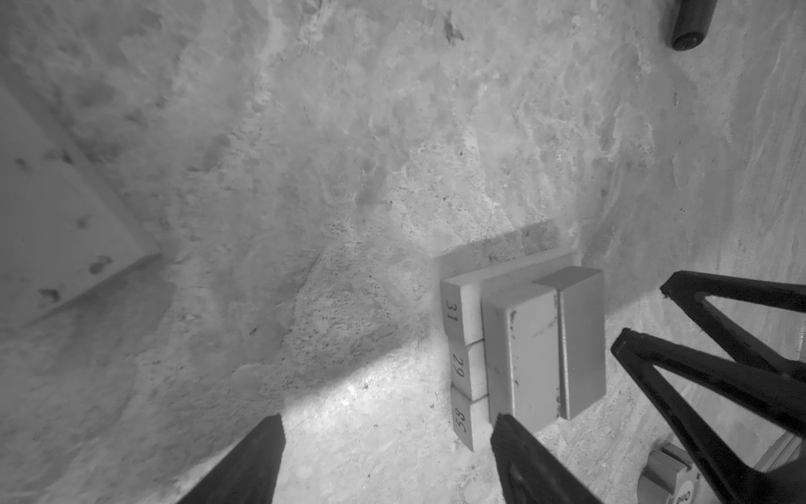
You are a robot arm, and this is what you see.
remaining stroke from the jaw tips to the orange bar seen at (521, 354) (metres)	0.023
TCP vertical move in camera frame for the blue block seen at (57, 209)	up
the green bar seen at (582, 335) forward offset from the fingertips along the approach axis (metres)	0.036
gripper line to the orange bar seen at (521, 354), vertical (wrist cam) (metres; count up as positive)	+0.010
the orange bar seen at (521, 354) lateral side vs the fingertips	right
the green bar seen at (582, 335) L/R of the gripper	right
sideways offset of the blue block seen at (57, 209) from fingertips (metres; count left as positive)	+0.074
